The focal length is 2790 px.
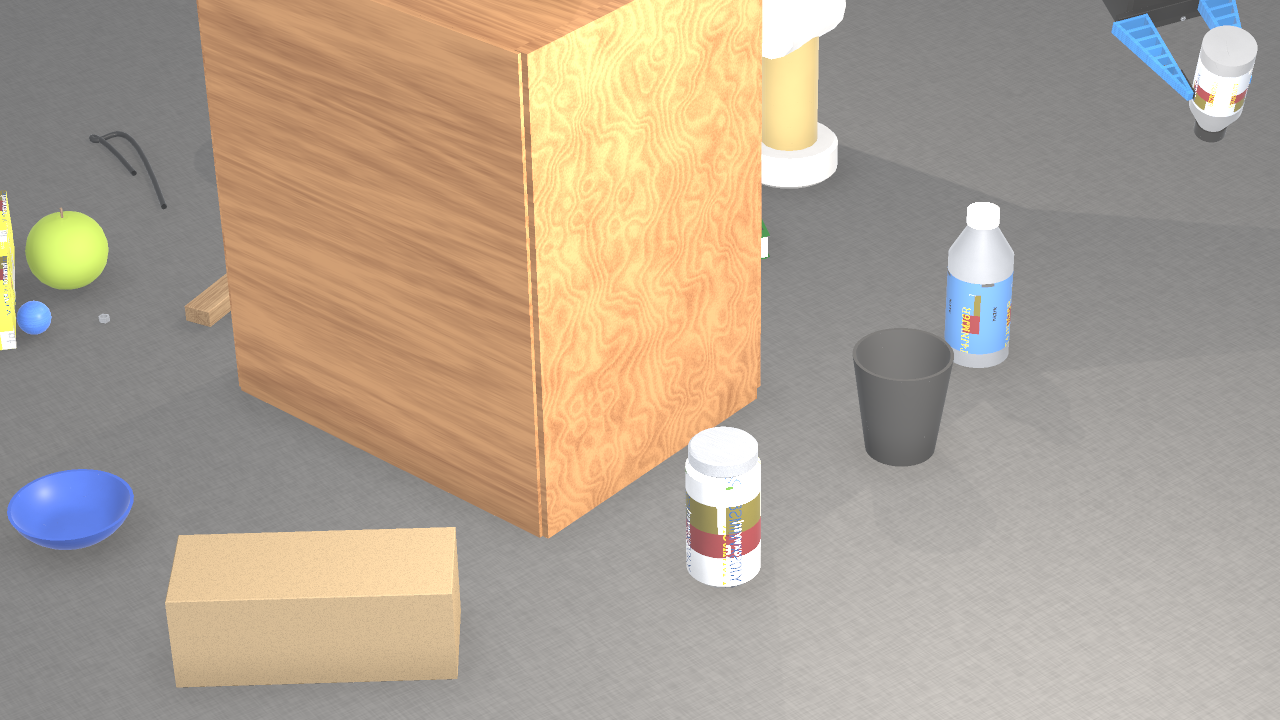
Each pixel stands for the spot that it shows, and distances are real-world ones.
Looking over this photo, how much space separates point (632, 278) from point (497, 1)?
10.66 inches

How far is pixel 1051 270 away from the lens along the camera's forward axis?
108.25 inches

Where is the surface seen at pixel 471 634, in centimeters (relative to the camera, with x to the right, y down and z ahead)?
(-13.7, 22.3, 226.7)

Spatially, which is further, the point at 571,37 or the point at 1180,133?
the point at 1180,133

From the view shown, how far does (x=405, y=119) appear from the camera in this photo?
7.428 feet

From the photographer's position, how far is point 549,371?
2299 mm

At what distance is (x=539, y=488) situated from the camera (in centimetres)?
235.6

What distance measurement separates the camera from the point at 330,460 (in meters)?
2.49

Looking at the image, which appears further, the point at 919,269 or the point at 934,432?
the point at 919,269

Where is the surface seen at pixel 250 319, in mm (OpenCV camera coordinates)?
(-353, -37, 2531)

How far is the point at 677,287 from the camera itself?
94.56 inches

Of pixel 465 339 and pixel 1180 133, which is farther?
pixel 1180 133

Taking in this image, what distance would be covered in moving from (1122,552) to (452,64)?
0.69 m

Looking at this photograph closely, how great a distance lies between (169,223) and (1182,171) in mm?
1052

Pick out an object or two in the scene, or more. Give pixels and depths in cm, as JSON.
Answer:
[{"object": "bowl", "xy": [71, 508], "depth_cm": 242.2}, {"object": "jar", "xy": [723, 507], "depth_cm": 226.4}]

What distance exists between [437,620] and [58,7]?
55.14 inches

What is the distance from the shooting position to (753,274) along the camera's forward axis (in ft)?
8.16

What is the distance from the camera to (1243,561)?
2.33 meters
